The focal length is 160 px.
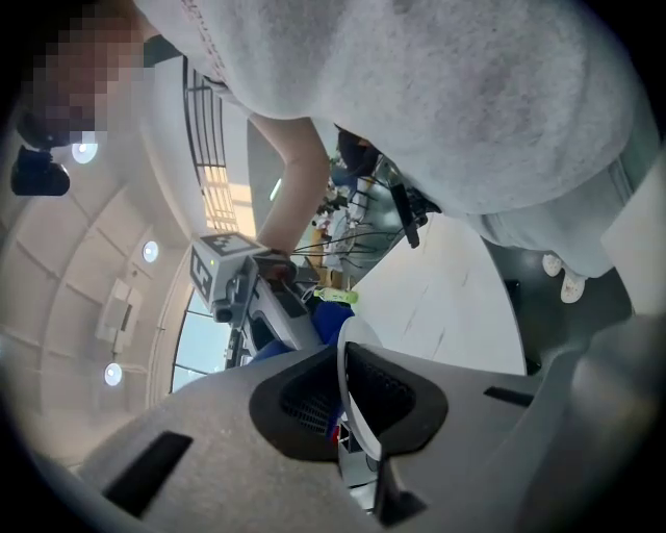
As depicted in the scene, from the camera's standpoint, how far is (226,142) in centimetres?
213.0

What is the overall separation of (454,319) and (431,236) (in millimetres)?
295

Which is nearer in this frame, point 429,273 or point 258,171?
point 429,273

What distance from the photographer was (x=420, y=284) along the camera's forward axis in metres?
0.522

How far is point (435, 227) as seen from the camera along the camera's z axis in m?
0.513

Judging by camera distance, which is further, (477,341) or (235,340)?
(235,340)

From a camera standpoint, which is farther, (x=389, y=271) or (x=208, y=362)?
(x=208, y=362)

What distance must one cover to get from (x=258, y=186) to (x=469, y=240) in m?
4.238

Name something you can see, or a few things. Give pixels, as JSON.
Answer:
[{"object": "thin white plate", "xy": [361, 331]}]

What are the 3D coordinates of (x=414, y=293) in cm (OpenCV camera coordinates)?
(27.5, 9.7, 54.0)

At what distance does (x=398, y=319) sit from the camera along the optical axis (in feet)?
1.901

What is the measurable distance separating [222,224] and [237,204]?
1175 millimetres

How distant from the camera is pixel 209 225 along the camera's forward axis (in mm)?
3939

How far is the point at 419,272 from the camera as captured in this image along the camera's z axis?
0.539 metres

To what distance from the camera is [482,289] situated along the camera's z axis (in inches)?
12.99

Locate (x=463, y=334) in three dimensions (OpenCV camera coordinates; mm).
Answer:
(340, 187, 346)

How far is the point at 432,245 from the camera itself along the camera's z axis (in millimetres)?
513

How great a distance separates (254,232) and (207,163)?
216.1cm
